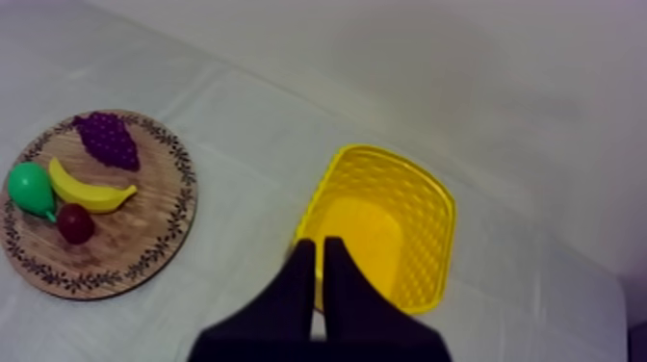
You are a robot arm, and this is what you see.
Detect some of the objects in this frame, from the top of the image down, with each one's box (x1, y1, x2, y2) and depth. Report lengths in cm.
1. round wooden board: [0, 110, 197, 300]; 41.5 cm
2. dark red toy fruit: [72, 112, 140, 171]; 44.3 cm
3. yellow plastic basket: [293, 144, 455, 314]; 55.7 cm
4. yellow toy banana: [48, 157, 137, 214]; 40.6 cm
5. green toy pear: [8, 162, 56, 222]; 36.1 cm
6. dark red toy fruit: [57, 204, 94, 245]; 37.3 cm

